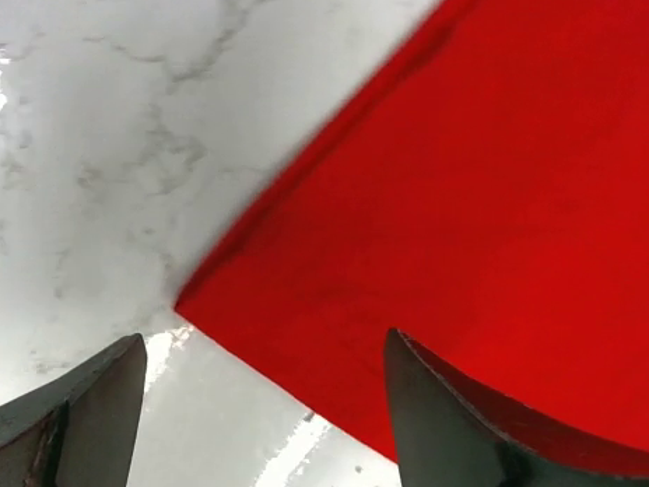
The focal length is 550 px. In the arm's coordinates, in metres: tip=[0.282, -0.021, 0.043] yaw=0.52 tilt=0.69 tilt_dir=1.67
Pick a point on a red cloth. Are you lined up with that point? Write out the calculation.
Red cloth: pixel (501, 205)
Where the gripper would land if it went straight down: (231, 314)
Error right in the image ≈ 0.101 m
Error up in the image ≈ 0.032 m
Image right, in the arm's axes = (cos(yaw), sin(yaw)) = (cos(0.52), sin(0.52)) = (0.868, 0.497)
Image up, in the arm's axes = (-sin(yaw), cos(yaw)) = (-0.497, 0.868)
Move = error right × image right + error up × image up = 0.101 × (0.868, 0.497) + 0.032 × (-0.497, 0.868) = (0.072, 0.078) m
Target = tip + move = (0.282, -0.021) + (0.072, 0.078) = (0.354, 0.057) m
Length of the move = √(0.072² + 0.078²) = 0.106 m
Lined up (within 0.02 m)? 0.106 ≥ 0.02, so no
